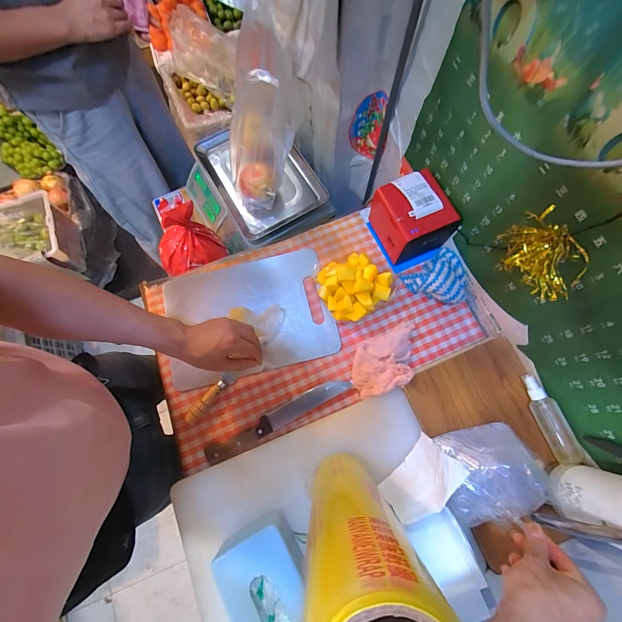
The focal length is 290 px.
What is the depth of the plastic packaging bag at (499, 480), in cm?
43.7
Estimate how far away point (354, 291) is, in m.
0.565
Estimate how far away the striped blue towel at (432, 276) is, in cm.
58.6
